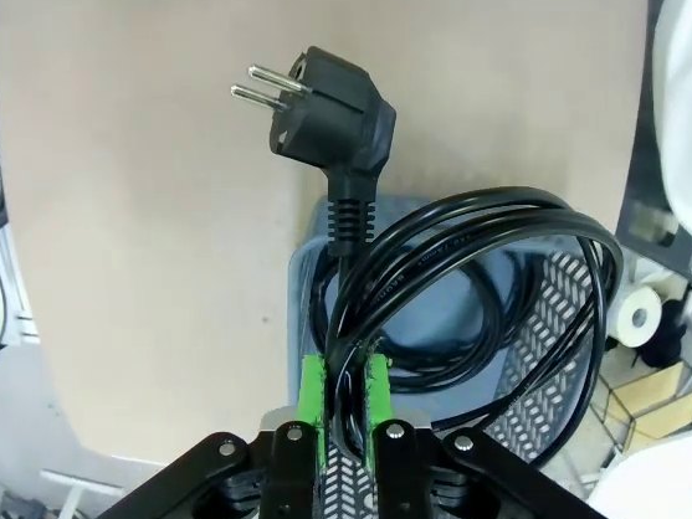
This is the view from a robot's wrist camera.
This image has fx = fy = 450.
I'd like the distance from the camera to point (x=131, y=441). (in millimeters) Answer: Its depth is about 472 millimeters.
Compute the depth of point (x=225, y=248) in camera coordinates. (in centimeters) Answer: Estimated at 37.7 centimeters.
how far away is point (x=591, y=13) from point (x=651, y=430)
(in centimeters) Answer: roughly 173.0 centimeters
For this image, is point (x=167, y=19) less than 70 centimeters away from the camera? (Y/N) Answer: Y.
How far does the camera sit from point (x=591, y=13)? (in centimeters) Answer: About 30.1 centimeters from the camera.
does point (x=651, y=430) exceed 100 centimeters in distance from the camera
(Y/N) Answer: Y.
